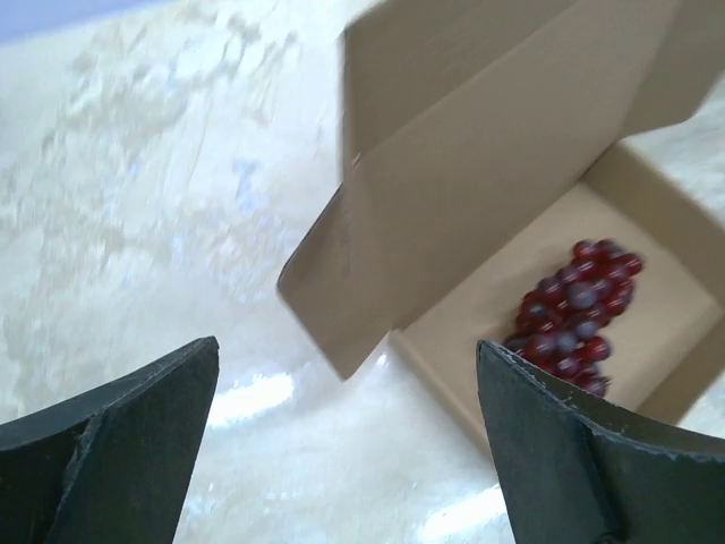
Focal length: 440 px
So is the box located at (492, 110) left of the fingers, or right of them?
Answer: The box located at (492, 110)? right.
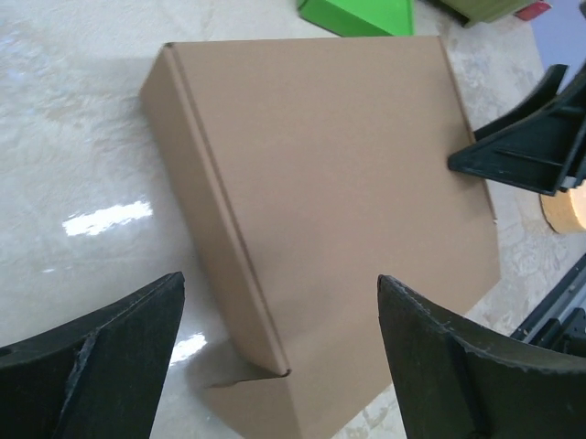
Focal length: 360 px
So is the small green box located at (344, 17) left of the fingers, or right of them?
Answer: The small green box located at (344, 17)? right.
